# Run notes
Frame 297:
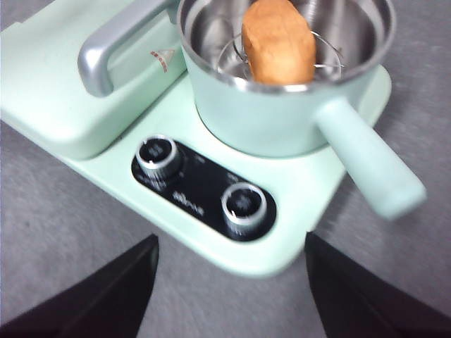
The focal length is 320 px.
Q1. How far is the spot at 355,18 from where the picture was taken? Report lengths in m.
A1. 0.258 m from the camera.

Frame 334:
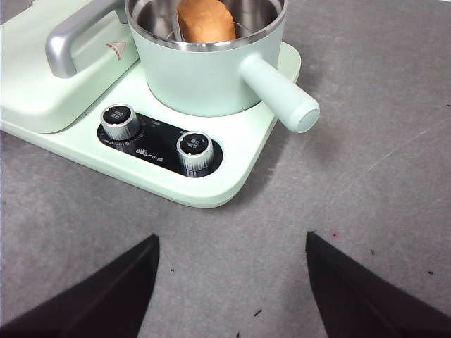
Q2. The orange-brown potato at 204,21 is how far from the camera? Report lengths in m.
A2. 0.299 m or so.

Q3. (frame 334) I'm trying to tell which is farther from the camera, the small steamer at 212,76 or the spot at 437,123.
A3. It's the spot at 437,123.

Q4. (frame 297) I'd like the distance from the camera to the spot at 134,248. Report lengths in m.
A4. 0.107 m from the camera.

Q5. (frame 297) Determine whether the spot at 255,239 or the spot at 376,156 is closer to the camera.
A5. That's the spot at 376,156.

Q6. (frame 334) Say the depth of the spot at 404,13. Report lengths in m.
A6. It's 0.568 m away.

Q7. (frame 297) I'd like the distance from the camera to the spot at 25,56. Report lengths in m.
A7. Approximately 0.305 m.

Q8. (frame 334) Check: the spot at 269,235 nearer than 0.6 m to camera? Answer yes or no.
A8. yes

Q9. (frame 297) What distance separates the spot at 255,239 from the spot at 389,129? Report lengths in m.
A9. Roughly 0.218 m in a straight line.

